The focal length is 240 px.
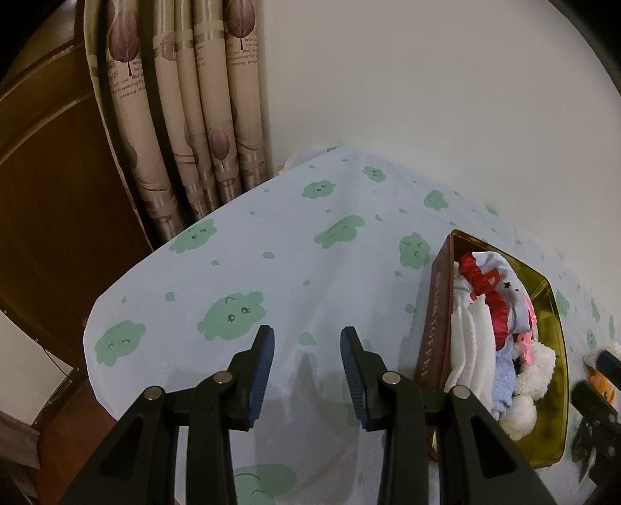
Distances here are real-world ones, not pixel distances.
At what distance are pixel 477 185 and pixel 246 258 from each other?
461 mm

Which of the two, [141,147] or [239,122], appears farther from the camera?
[239,122]

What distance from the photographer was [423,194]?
0.390 m

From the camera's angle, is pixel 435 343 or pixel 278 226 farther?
pixel 278 226

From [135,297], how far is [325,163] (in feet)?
1.308

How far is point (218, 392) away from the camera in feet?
0.208

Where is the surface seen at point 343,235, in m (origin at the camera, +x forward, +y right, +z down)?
(0.291, 0.040, -0.021)

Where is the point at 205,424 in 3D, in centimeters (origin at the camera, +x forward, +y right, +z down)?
(4.9, -2.9, 4.8)

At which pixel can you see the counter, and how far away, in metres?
(271, 272), 0.241 metres

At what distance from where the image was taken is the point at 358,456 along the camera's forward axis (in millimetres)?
120

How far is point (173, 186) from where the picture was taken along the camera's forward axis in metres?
0.533

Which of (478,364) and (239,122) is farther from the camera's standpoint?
(239,122)

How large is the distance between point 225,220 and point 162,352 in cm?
18.7

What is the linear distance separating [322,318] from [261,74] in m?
0.658

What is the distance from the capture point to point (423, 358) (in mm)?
171

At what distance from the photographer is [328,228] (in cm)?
30.2

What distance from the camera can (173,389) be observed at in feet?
0.462

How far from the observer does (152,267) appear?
0.757 ft
